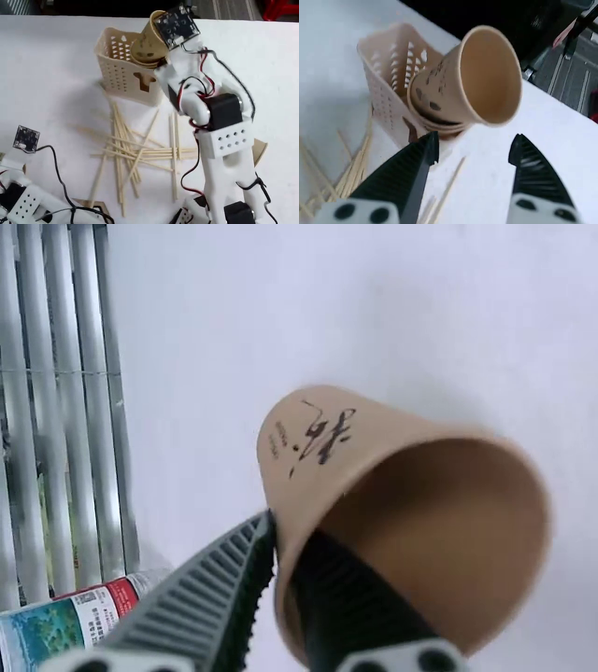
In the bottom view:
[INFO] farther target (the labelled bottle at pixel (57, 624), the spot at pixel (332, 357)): labelled bottle at pixel (57, 624)
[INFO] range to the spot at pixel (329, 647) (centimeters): 8.2
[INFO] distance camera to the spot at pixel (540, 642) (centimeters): 14.7
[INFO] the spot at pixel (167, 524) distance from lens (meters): 0.407
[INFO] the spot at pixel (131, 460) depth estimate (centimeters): 46.2
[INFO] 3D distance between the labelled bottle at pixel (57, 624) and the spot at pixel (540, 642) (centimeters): 34.2
